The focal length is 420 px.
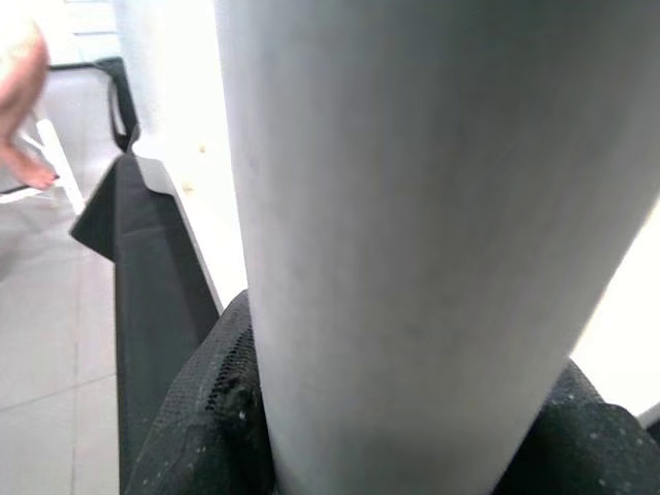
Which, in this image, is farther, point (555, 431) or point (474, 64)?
point (555, 431)

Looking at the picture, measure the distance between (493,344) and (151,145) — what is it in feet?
1.402

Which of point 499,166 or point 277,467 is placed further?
point 277,467

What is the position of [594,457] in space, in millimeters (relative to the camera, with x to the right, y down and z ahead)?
(36, 29, 57)

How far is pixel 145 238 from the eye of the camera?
1.270ft

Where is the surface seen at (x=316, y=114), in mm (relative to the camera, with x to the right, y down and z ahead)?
(-1, -14, 45)

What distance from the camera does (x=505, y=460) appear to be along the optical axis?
6.1 cm

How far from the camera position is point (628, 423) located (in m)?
0.060

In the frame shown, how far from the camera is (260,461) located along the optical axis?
0.063 metres

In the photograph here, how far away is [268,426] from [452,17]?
5.8 centimetres

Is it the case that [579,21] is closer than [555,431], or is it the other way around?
[579,21]

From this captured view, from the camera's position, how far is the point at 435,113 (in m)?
0.041

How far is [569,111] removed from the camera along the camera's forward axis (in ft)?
0.131

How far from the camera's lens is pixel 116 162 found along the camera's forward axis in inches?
19.52

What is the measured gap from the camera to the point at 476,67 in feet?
0.126

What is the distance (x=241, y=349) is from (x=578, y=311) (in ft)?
0.162

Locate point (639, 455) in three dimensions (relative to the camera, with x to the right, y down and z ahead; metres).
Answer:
(0.043, 0.029, 0.057)

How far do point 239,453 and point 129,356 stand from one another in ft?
0.880

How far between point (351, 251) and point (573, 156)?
0.084 feet

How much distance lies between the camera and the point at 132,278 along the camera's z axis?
0.348m
